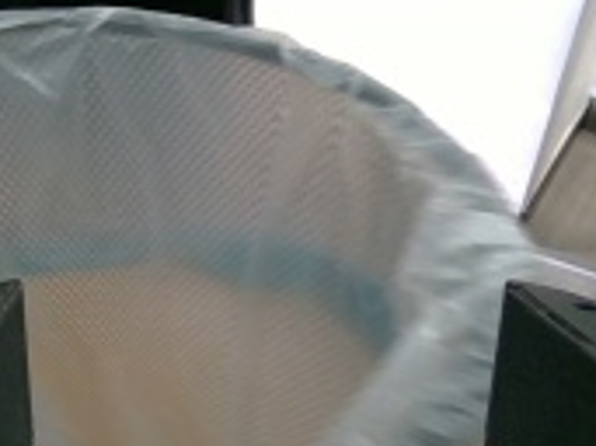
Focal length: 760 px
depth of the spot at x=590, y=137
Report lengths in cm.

approximately 234.6 centimeters

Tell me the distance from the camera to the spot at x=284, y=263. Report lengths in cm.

approximately 26.5 centimeters

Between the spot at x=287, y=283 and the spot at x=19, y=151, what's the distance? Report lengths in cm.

approximately 10.7 centimeters

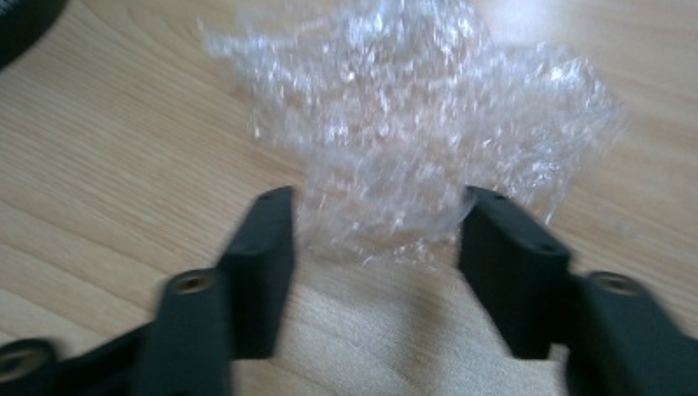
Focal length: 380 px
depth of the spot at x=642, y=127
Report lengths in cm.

approximately 16.5 centimeters

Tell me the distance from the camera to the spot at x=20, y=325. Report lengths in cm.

approximately 10.5 centimeters

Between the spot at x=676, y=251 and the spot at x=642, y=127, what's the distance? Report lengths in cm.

approximately 5.9 centimeters

